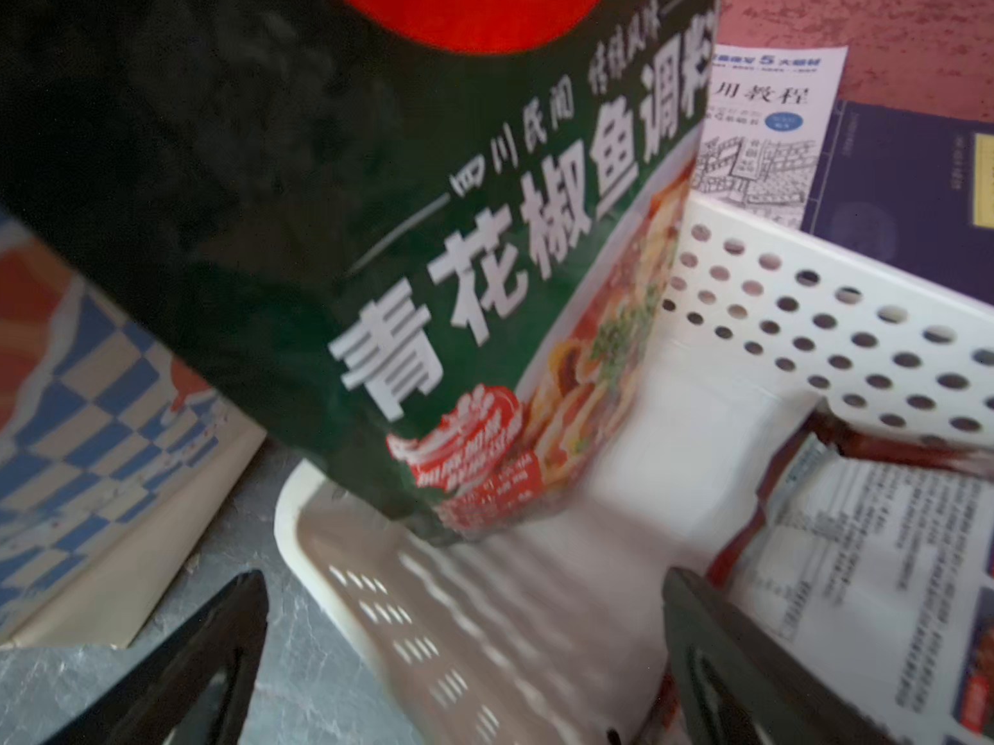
Do the jaws appear to the right of the white basket at (849, 321)?
nope
Which direction, right or left, would a robot push the black-green packet at (315, 208) to get it to the white basket at (849, 321)?
right
Is the printed red-black packet at (916, 574) within the 0.3 metres mark from the gripper's fingertips when measured in a straight line?
yep
depth check: moving the white basket at (849, 321) to the black-green packet at (315, 208), does it go closer to the camera or farther from it?
closer
To put the printed red-black packet at (916, 574) at the black-green packet at (315, 208), which way in the frame must it move? Answer with up or down.
up
Which direction in the image, down or up, should the white basket at (849, 321) be moved toward the printed red-black packet at (916, 574)?
down
